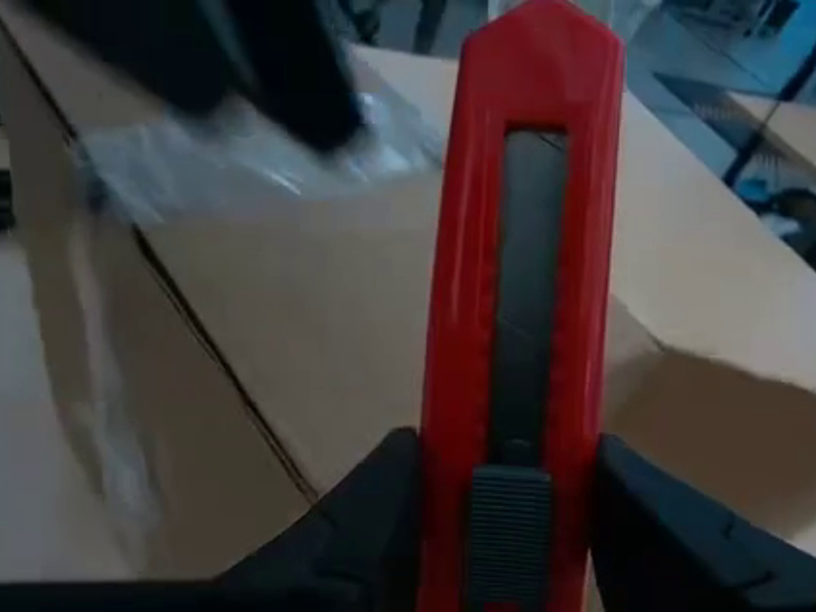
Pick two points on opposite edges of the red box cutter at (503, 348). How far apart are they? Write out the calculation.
Real size ~ 2.5 cm
Edge pixels: (429, 343), (600, 355)
Size in the image = sqrt((600 - 429)**2 + (355 - 343)**2) = 171 px
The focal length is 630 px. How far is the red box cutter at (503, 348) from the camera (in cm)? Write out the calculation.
Distance from the camera = focal length * real size / size in the image = 630 * 2.5 / 171 = 9.2 cm
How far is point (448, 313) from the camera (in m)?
0.09
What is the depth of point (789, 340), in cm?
93.8
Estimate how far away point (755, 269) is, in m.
1.07
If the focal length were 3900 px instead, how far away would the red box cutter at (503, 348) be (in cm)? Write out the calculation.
Distance from the camera = focal length * real size / size in the image = 3900 * 2.5 / 171 = 57.0 cm
